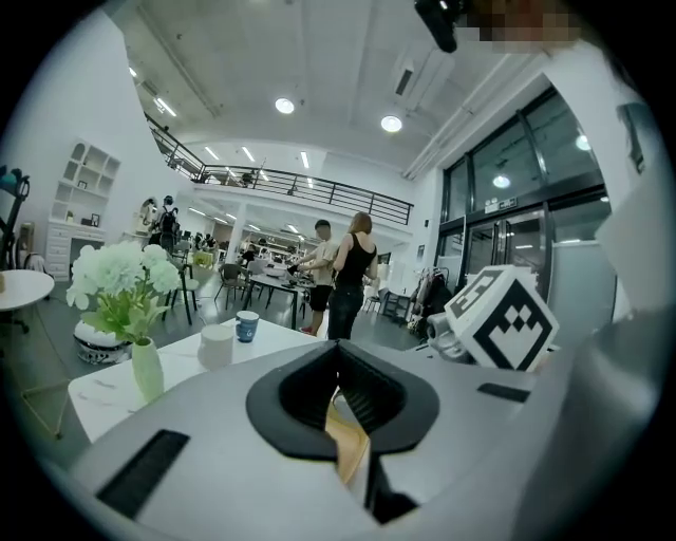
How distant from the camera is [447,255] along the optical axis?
3273mm

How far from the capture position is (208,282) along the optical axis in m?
3.04

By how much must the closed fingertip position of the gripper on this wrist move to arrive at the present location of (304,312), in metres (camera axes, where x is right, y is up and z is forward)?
(-0.579, -0.841, 2.807)

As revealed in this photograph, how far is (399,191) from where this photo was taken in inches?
178.83

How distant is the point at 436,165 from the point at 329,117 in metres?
3.24

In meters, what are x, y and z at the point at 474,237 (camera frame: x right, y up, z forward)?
(2.703, 0.539, 2.474)

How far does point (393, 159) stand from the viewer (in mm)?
4199

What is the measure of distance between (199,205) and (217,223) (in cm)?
89.2

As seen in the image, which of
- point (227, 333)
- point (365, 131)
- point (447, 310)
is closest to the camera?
point (447, 310)

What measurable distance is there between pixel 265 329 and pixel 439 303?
289.1cm

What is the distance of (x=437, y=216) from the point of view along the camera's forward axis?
3519 mm

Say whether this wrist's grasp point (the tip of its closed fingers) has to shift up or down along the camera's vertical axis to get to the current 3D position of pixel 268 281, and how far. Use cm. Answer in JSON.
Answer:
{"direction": "down", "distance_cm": 13.4}

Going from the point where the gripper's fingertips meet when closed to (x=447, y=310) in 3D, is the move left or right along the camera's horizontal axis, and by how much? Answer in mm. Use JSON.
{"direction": "right", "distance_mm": 102}

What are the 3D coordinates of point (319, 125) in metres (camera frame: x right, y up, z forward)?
(-0.442, 4.049, 3.717)

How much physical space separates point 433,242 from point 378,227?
5.169 ft

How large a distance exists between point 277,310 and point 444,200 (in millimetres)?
4722

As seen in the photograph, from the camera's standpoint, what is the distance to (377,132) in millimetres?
3615

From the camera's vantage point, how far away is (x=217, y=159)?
436.5 centimetres

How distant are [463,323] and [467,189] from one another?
409.9 centimetres

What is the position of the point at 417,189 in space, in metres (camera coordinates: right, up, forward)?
(2.612, 2.382, 4.421)

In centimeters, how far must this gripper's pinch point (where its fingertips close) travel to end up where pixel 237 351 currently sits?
47.4

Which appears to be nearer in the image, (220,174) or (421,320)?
(421,320)

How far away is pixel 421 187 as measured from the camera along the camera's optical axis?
417.8 centimetres

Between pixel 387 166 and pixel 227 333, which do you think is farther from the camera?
pixel 387 166

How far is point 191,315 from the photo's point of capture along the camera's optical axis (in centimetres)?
161.1

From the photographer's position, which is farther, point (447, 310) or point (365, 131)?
point (365, 131)

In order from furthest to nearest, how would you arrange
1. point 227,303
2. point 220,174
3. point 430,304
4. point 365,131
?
point 220,174 > point 365,131 > point 430,304 > point 227,303
